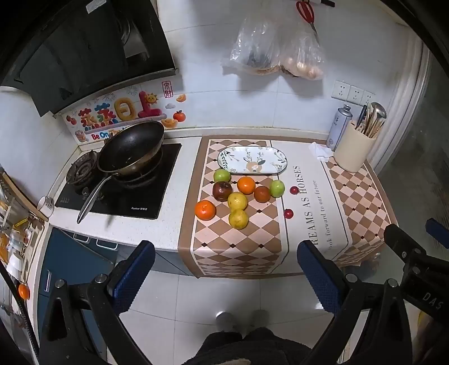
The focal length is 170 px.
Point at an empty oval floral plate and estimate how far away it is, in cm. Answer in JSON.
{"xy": [252, 159], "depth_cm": 68.5}
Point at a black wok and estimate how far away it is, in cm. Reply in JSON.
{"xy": [131, 147], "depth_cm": 67.6}
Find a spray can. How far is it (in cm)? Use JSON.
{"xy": [338, 127], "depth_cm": 62.7}
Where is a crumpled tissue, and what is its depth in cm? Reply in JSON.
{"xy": [319, 150], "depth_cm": 70.9}
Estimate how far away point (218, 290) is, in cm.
104.9
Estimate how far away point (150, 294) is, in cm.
102.4
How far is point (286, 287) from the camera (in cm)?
102.7
